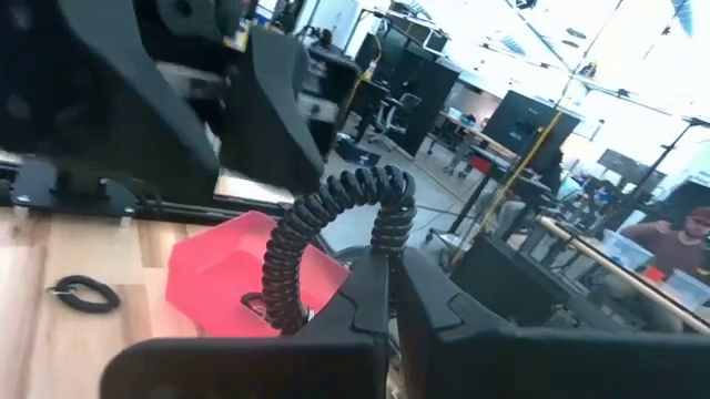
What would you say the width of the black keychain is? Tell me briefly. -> Around 34 millimeters across.
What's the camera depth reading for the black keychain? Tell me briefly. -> Close to 359 millimeters.
